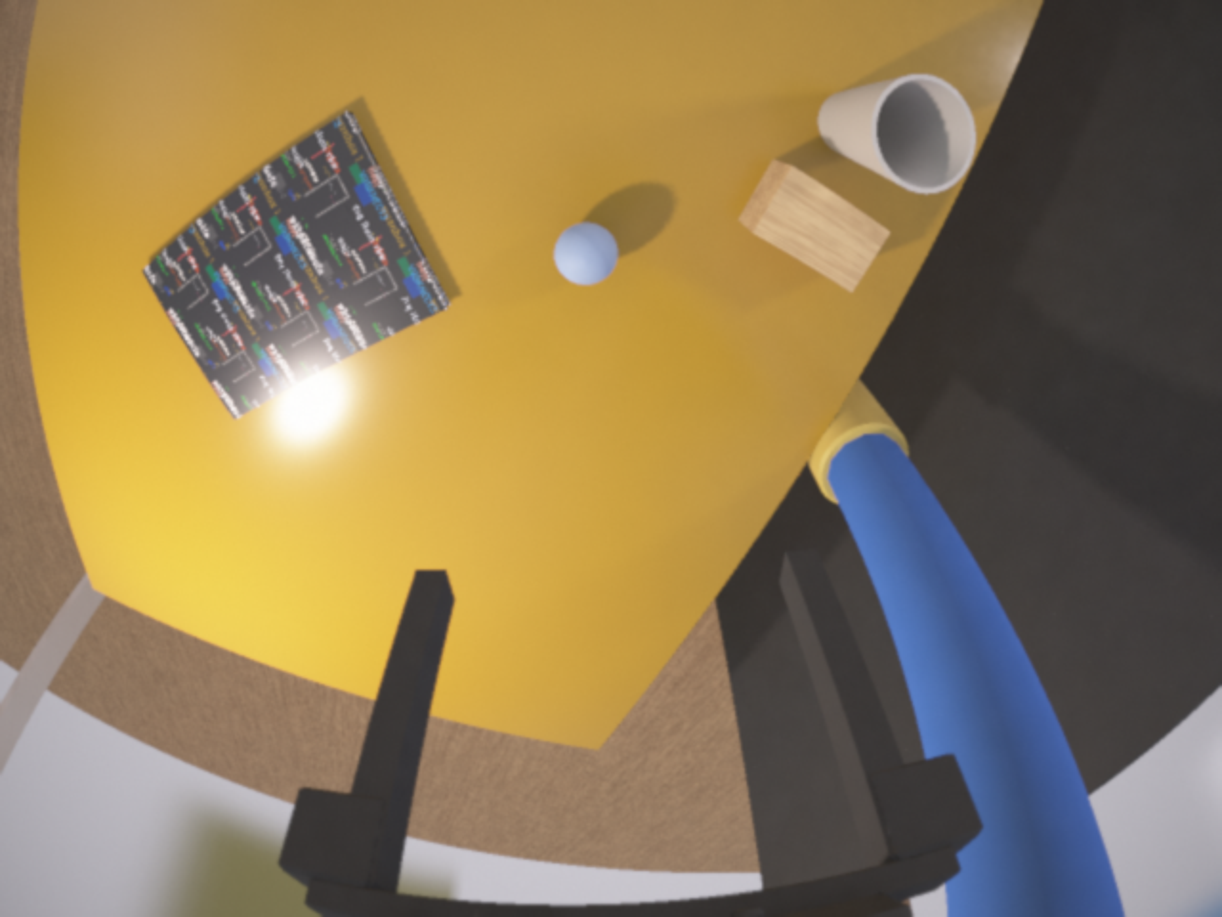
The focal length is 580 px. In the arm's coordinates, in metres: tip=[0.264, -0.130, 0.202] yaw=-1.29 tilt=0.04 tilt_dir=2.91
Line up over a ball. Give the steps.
Ball: pixel (585, 253)
Where the gripper would land: (608, 274)
Offset right in the picture ≈ -0.014 m
Offset up in the picture ≈ 0.019 m
Picture right, in the arm's axes = (cos(yaw), sin(yaw)) = (cos(-1.29), sin(-1.29)) = (0.277, -0.961)
Picture up, in the arm's axes = (-sin(yaw), cos(yaw)) = (0.961, 0.277)
Move = offset right × picture right + offset up × picture up = -0.014 × (0.277, -0.961) + 0.019 × (0.961, 0.277) = (0.014, 0.019) m
Goal = tip + move = (0.264, -0.130) + (0.014, 0.019) = (0.278, -0.111) m
Length of the move = √(0.014² + 0.019²) = 0.024 m
Lined up to begin with (within 0.02 m)? 0.024 ≥ 0.02, so no
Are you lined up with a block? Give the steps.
Block: pixel (814, 224)
Where the gripper would land: (608, 274)
Offset right in the picture ≈ 0.136 m
Offset up in the picture ≈ 0.038 m
Picture right, in the arm's axes = (cos(yaw), sin(yaw)) = (cos(-1.29), sin(-1.29)) = (0.277, -0.961)
Picture up, in the arm's axes = (-sin(yaw), cos(yaw)) = (0.961, 0.277)
Move = offset right × picture right + offset up × picture up = 0.136 × (0.277, -0.961) + 0.038 × (0.961, 0.277) = (0.074, -0.120) m
Goal = tip + move = (0.264, -0.130) + (0.074, -0.120) = (0.338, -0.250) m
Length of the move = √(0.074² + (-0.120)²) = 0.141 m
Lined up (within 0.02 m)? 0.141 ≥ 0.02, so no
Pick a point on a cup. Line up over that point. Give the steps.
Cup: pixel (907, 130)
Where the gripper would land: (608, 274)
Offset right in the picture ≈ 0.200 m
Offset up in the picture ≈ 0.108 m
Picture right, in the arm's axes = (cos(yaw), sin(yaw)) = (cos(-1.29), sin(-1.29)) = (0.277, -0.961)
Picture up, in the arm's axes = (-sin(yaw), cos(yaw)) = (0.961, 0.277)
Move = offset right × picture right + offset up × picture up = 0.200 × (0.277, -0.961) + 0.108 × (0.961, 0.277) = (0.159, -0.162) m
Goal = tip + move = (0.264, -0.130) + (0.159, -0.162) = (0.423, -0.292) m
Length of the move = √(0.159² + (-0.162)²) = 0.227 m
Lined up to begin with (within 0.02 m)? 0.227 ≥ 0.02, so no
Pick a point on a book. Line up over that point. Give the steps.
Book: pixel (294, 270)
Where the gripper would land: (608, 274)
Offset right in the picture ≈ -0.241 m
Offset up in the picture ≈ 0.025 m
Picture right, in the arm's axes = (cos(yaw), sin(yaw)) = (cos(-1.29), sin(-1.29)) = (0.277, -0.961)
Picture up, in the arm's axes = (-sin(yaw), cos(yaw)) = (0.961, 0.277)
Move = offset right × picture right + offset up × picture up = -0.241 × (0.277, -0.961) + 0.025 × (0.961, 0.277) = (-0.043, 0.239) m
Goal = tip + move = (0.264, -0.130) + (-0.043, 0.239) = (0.221, 0.109) m
Length of the move = √((-0.043)² + 0.239²) = 0.243 m
Lined up to begin with (within 0.02 m)? 0.243 ≥ 0.02, so no
